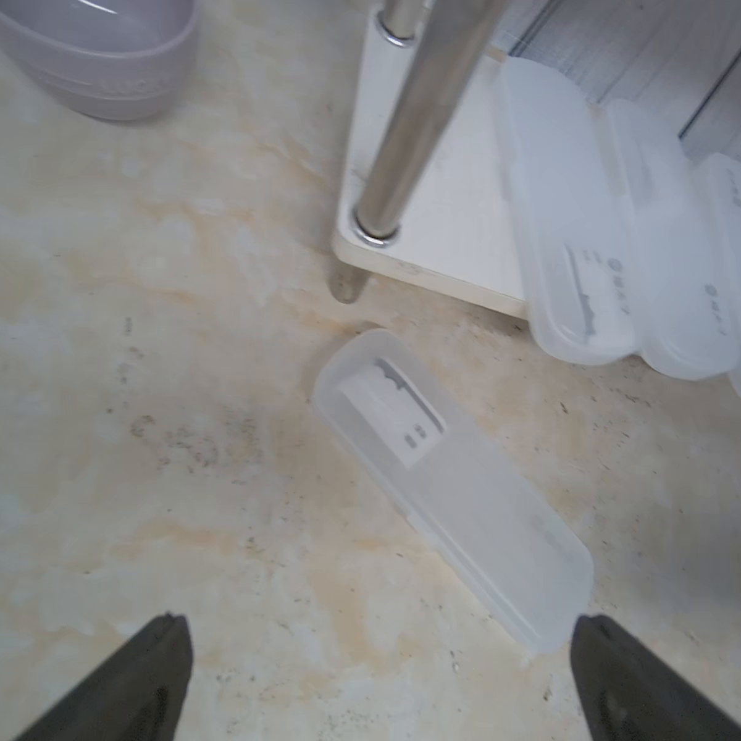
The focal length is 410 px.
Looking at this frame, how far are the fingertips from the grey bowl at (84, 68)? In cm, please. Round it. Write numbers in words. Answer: thirty-one centimetres
